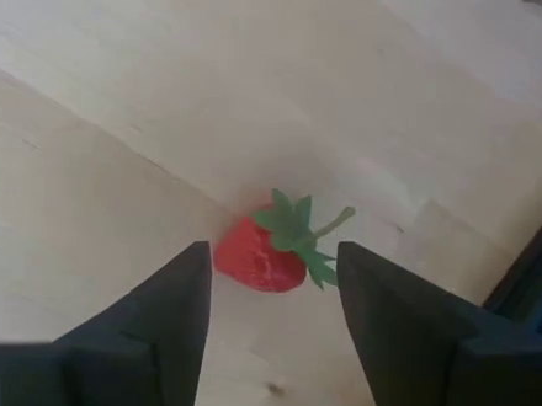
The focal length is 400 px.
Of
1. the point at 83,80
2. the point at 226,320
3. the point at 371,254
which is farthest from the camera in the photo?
the point at 226,320

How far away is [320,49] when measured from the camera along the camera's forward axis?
0.16 m

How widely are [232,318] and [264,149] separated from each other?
0.243 ft

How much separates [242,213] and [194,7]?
80mm

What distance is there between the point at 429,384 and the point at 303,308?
117 millimetres

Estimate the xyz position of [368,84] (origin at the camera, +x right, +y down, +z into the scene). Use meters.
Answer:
(0.040, -0.049, 0.165)

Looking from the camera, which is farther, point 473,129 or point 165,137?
point 473,129

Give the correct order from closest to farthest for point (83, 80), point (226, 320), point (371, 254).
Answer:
point (371, 254) < point (83, 80) < point (226, 320)

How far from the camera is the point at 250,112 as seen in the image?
15.6cm

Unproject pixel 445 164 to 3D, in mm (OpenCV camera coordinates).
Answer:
(77, -17, 181)

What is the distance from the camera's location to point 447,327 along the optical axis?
6.2cm

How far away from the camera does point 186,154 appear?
6.04 inches

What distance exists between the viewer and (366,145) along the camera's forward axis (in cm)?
17.1

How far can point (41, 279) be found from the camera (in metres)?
0.15

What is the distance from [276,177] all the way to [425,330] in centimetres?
10.7

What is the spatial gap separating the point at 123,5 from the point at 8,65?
0.151 ft

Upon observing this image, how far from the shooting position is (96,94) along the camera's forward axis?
141 mm

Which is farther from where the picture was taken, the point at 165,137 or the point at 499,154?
the point at 499,154

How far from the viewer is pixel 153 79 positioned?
145 millimetres

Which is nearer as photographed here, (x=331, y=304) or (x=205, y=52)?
(x=205, y=52)

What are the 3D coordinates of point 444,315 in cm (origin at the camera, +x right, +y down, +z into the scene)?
(2.8, 1.8, 6.6)

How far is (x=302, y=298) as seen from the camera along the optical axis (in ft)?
0.58

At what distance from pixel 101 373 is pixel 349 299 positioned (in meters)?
0.07
